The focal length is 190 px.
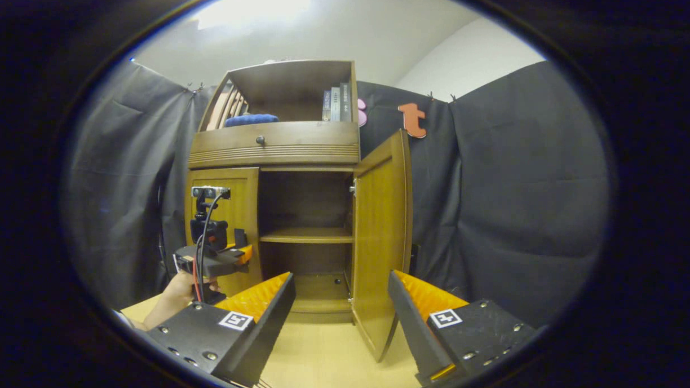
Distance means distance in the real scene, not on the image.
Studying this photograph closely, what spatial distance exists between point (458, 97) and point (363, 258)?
1.458 m

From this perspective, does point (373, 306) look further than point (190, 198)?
No

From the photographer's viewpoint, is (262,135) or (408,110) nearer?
(262,135)

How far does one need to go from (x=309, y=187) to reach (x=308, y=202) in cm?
7.7

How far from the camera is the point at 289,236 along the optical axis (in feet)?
1.702

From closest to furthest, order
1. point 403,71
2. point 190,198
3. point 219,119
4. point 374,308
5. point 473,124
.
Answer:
1. point 374,308
2. point 190,198
3. point 219,119
4. point 473,124
5. point 403,71

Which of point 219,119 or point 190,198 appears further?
point 219,119

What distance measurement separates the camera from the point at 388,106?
0.988 metres

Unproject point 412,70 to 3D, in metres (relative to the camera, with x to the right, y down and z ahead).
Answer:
(0.879, -1.805, 1.686)

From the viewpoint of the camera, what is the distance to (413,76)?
1682 mm

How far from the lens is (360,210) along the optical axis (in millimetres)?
457

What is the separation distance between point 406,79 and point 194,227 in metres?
2.664

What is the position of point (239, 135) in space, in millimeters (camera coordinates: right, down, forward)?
(-317, -205, 456)

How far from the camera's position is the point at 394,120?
98.0cm

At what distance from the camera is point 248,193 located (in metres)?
0.451

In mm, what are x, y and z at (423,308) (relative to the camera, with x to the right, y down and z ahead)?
(48, 78, 81)

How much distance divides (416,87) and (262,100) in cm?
171.7

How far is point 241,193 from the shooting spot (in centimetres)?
44.8

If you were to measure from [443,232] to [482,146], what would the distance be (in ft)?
2.067

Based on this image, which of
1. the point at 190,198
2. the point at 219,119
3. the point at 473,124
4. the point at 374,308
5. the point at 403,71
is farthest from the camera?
the point at 403,71

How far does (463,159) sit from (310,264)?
3.716ft

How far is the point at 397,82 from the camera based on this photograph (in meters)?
2.129

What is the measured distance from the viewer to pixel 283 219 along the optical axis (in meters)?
0.794
